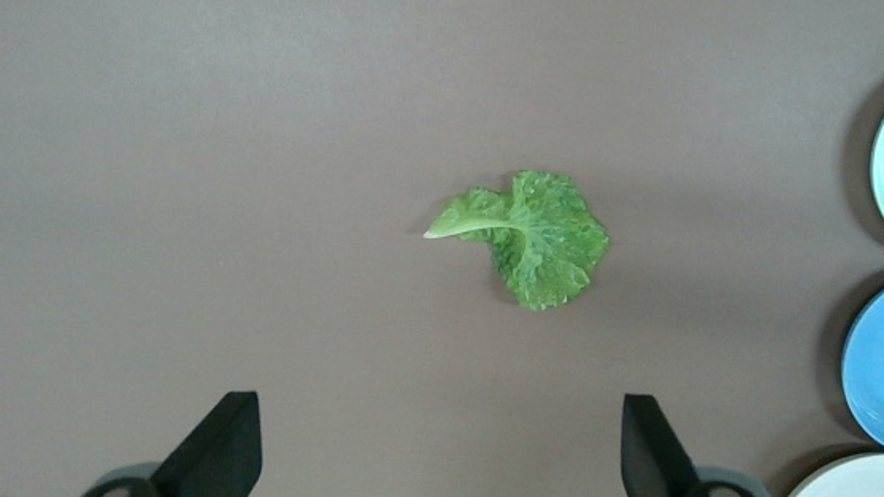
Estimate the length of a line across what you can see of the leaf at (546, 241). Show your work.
Physical size ~ 13.9 cm
Edge pixels: (472, 189), (590, 272)
Apparent size = sqrt((590 - 472)**2 + (272 - 189)**2) = 144 px
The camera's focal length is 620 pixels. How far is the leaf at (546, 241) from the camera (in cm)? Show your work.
Depth = focal length * physical size / apparent size = 620 * 13.9 / 144 = 59.8 cm
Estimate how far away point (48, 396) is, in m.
0.616
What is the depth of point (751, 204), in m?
0.604
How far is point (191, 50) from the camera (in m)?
0.570
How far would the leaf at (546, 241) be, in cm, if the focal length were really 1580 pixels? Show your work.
Depth = focal length * physical size / apparent size = 1580 * 13.9 / 144 = 152.5 cm
